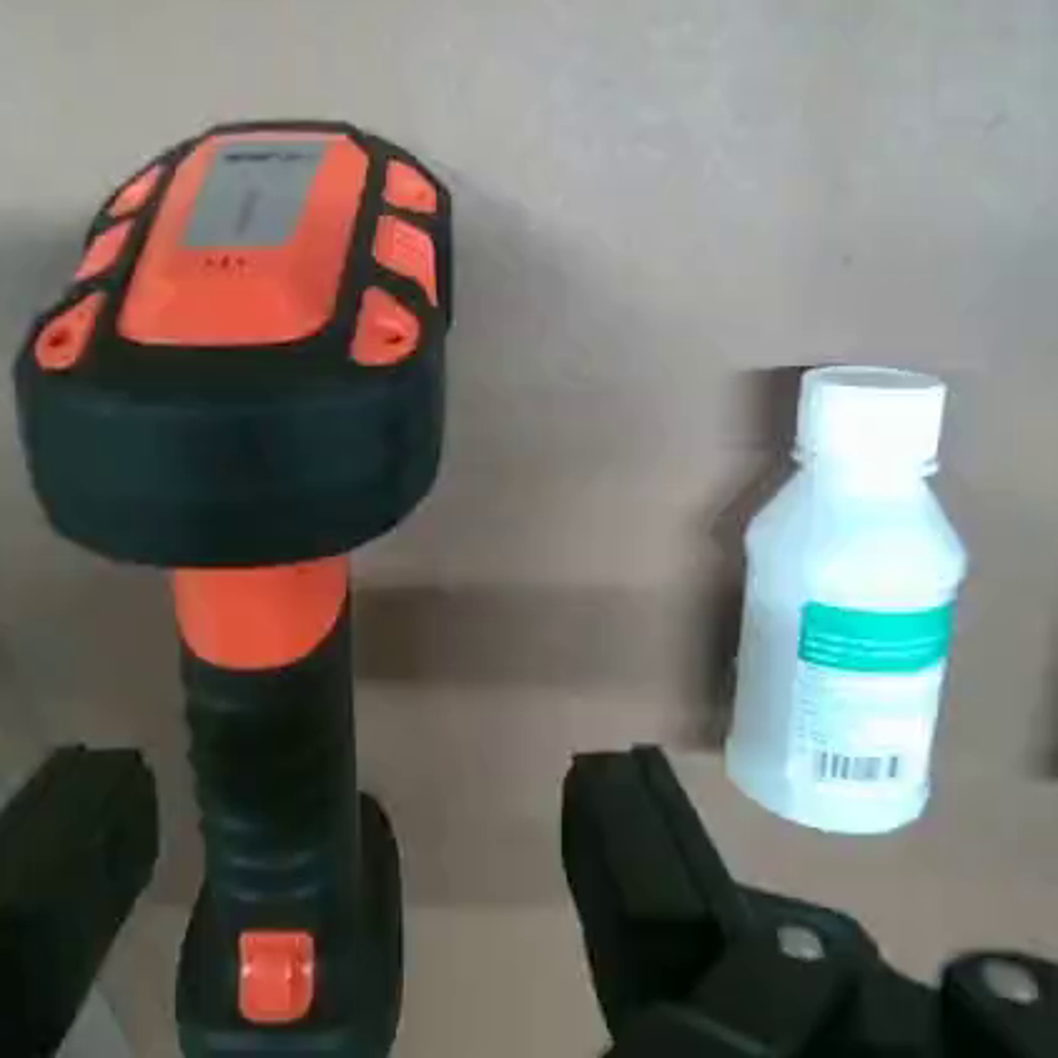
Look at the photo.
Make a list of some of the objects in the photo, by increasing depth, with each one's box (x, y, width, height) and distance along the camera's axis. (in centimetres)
1. orange black handheld scanner: [15, 123, 436, 932]; 13.7 cm
2. white plastic bottle: [727, 366, 238, 469]; 20.3 cm

